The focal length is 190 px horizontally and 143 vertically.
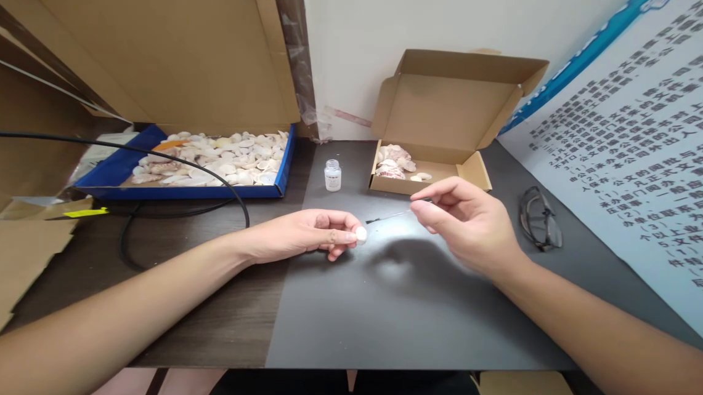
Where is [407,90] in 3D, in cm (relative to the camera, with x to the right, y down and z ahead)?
(8.4, -21.1, 30.1)

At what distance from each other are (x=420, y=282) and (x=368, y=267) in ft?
0.215

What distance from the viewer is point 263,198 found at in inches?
11.62

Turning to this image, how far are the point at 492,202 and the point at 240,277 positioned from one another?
0.907 feet

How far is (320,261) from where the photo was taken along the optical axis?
0.228m

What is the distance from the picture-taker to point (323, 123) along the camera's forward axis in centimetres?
36.4

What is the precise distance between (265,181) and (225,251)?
0.536ft

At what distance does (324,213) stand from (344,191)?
0.116 meters

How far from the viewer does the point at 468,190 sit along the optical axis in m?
0.169

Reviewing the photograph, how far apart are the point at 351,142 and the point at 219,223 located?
0.308 metres

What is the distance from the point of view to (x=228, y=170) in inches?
12.46

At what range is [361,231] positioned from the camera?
20.3 centimetres

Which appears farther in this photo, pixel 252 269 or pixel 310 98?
pixel 310 98

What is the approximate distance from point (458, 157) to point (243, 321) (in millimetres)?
442

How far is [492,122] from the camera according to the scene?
12.24 inches

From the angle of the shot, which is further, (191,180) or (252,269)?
(191,180)

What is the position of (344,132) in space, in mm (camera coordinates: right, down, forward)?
(-15, -171, 394)

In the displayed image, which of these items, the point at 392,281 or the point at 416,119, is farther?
the point at 416,119

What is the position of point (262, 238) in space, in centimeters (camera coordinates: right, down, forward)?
(-8.2, 5.0, 17.6)

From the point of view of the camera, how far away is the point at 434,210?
152 mm

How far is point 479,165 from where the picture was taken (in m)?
0.325

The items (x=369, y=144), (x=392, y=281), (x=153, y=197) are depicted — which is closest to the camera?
(x=392, y=281)

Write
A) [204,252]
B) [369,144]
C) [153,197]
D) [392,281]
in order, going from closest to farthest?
[204,252] < [392,281] < [153,197] < [369,144]
